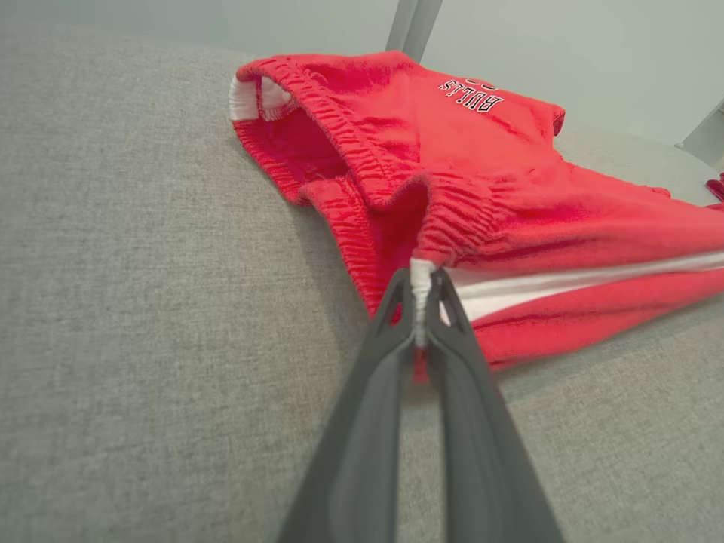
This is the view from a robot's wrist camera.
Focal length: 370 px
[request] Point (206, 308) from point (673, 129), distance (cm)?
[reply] Taking depth into account, point (206, 308) and point (673, 129) are 129 centimetres apart.
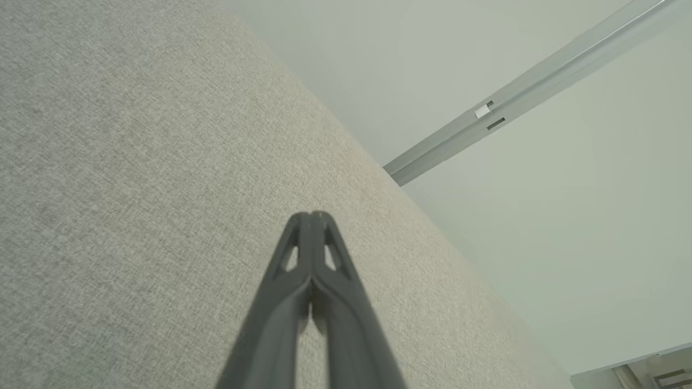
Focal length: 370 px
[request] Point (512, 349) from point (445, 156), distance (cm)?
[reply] Taking depth into account, point (512, 349) and point (445, 156) are 44 centimetres apart.
